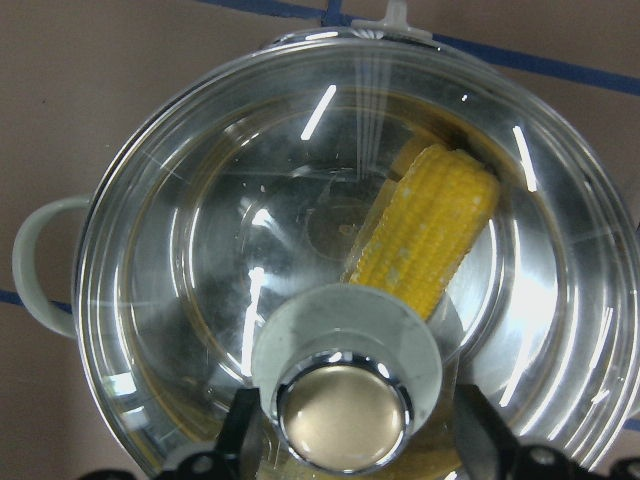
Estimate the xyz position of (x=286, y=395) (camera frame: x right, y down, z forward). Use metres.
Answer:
(-0.012, 0.050, 0.145)

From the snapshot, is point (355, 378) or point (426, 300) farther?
point (426, 300)

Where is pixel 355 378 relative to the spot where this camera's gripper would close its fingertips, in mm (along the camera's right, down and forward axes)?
(-2, -16, -15)

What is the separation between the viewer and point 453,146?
0.23 m

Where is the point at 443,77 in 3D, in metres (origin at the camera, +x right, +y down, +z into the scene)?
(0.047, -0.063, 0.183)

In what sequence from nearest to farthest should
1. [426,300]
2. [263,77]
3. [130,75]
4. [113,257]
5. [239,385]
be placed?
[263,77] < [113,257] < [426,300] < [239,385] < [130,75]

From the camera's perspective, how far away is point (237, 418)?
0.13 metres

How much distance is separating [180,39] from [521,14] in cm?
21.7

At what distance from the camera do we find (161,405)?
0.23m

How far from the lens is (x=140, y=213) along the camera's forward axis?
210 millimetres

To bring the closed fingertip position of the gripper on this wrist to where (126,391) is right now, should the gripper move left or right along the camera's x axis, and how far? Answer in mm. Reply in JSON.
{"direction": "left", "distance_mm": 107}

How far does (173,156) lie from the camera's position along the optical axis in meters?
0.20

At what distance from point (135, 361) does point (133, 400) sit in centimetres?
1.9

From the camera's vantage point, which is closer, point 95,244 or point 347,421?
point 347,421

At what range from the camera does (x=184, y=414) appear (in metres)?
0.24

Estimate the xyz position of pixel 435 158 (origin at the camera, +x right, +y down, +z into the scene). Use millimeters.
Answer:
(55, -39, 233)

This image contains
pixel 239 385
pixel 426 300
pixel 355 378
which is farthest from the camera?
pixel 239 385

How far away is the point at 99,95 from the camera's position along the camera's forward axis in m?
0.31

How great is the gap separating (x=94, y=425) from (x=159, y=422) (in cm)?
19.5

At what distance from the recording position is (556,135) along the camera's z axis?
18.3 cm

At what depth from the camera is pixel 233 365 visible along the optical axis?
0.29 meters

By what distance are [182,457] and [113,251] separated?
125mm

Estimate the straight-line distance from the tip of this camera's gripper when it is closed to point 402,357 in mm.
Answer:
24

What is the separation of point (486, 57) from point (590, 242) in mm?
153

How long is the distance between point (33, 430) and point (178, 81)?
31.3 centimetres

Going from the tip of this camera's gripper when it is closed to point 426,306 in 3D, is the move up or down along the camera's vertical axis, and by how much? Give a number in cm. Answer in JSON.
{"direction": "up", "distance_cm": 2.3}

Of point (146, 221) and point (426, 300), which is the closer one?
point (146, 221)
